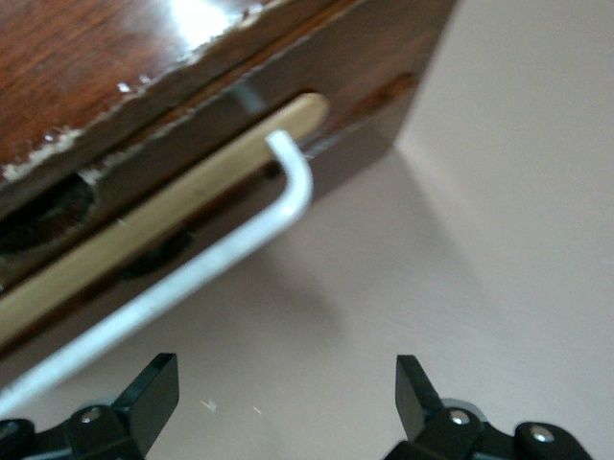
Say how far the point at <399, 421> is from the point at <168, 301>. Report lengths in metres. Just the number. 0.209
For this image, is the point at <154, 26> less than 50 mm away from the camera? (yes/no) no
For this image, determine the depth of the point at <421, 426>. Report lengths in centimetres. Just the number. 11.5
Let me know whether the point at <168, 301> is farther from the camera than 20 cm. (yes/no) no
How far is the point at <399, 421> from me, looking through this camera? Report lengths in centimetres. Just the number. 27.0
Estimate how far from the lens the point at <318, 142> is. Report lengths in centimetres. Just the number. 19.6
